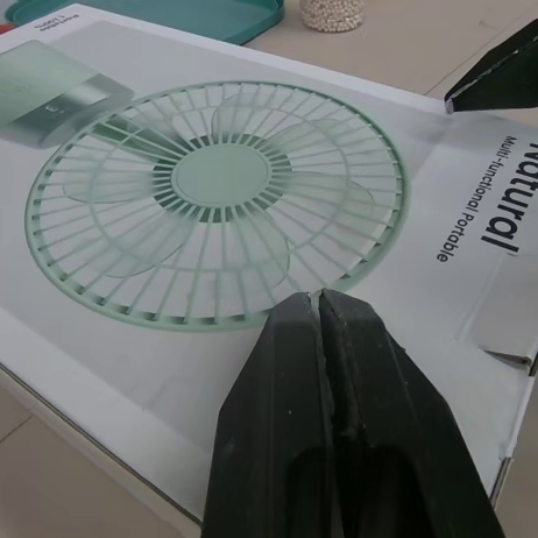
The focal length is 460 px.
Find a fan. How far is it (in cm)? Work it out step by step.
Pixel: (206, 203)
Edge pixels: (27, 236), (404, 176)
Apparent span = √((404 - 27)² + (236 - 176)²) = 382 px
Physical span ≈ 10.4 cm
Distance from the camera = focal length × physical span / apparent span = 460 × 10.4 / 382 = 12.5 cm
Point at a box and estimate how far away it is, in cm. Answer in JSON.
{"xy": [139, 183], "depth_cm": 13.2}
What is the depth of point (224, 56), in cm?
18.2
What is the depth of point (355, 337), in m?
0.079
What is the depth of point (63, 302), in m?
0.106
